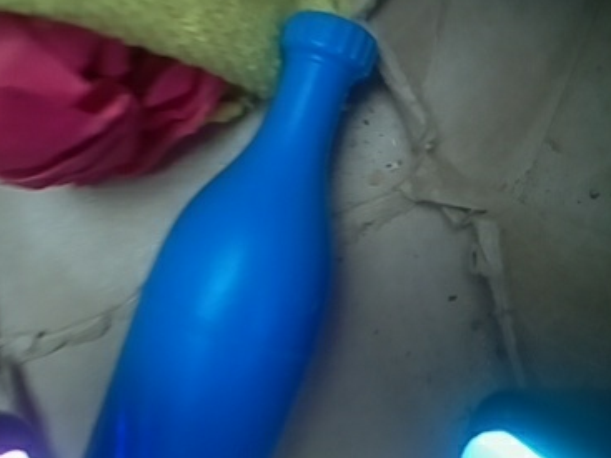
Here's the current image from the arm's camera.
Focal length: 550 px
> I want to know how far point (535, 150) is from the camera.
Roughly 4.7 inches from the viewpoint.
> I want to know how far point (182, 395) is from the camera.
Roughly 3.6 inches from the viewpoint.
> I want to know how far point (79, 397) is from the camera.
Roughly 4.9 inches from the viewpoint.
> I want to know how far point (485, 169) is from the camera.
Roughly 4.7 inches from the viewpoint.
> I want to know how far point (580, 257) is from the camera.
Roughly 4.6 inches from the viewpoint.
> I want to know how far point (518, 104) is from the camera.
Roughly 4.7 inches from the viewpoint.
